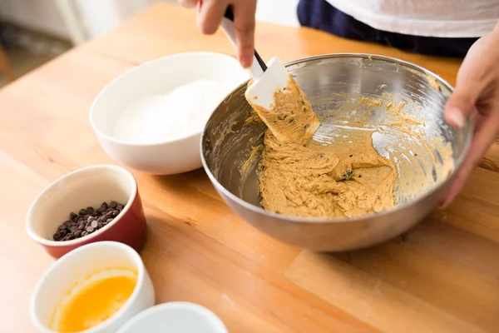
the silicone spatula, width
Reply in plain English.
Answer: Probably around 1.8 inches.
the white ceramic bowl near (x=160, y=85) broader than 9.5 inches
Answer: No.
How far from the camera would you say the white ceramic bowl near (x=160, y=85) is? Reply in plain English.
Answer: It's 31.3 inches away.
